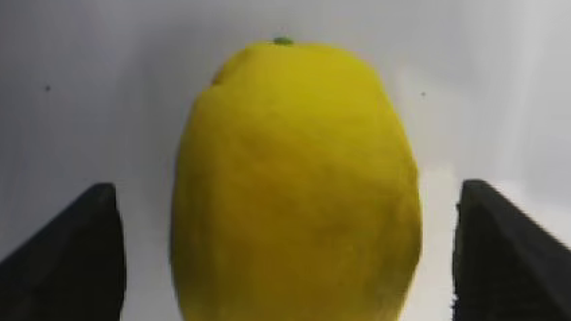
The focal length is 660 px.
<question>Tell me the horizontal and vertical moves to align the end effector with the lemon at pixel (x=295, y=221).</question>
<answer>Right 0.002 metres / up 0.009 metres.</answer>
